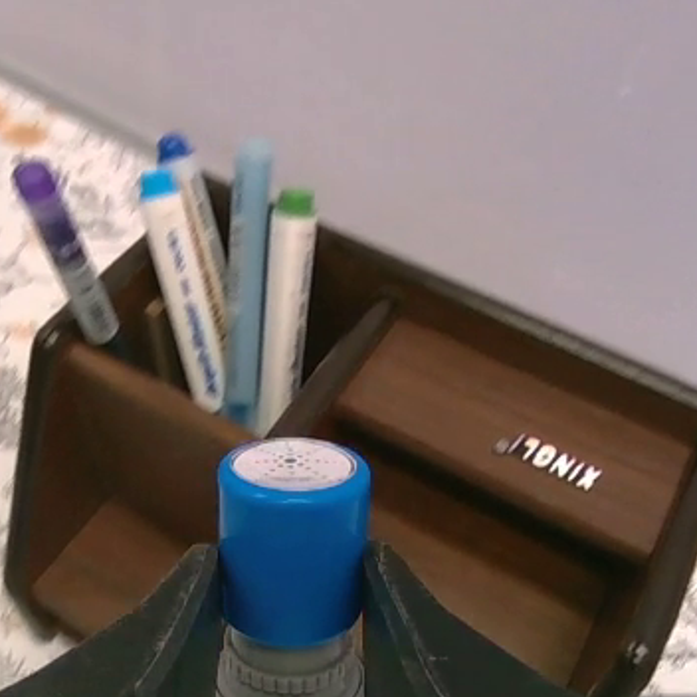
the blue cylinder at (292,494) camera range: 12.8 centimeters.
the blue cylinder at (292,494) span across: 2.5 centimeters.
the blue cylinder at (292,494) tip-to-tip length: 3.8 centimeters.
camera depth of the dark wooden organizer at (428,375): 22.8 centimeters.
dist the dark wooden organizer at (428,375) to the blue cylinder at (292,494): 11.1 centimeters.
